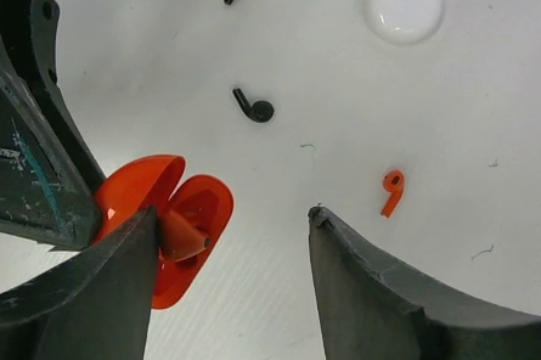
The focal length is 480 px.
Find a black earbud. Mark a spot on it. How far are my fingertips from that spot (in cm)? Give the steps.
Where the fingertips would meet: at (233, 215), depth ≈ 14.9 cm
Black earbud: at (259, 112), depth ≈ 32.3 cm
Forward = object depth - fingertip depth = 32.3 - 14.9 = 17.4 cm
Right of the fingertips ≈ 1.5 cm
Down from the fingertips ≈ -5.1 cm
Distance = √(forward² + right² + down²) = √(17.4² + 1.5² + (-5.1)²) = 18.2 cm
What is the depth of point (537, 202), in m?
0.312
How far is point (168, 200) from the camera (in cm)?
15.2
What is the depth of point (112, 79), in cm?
33.9
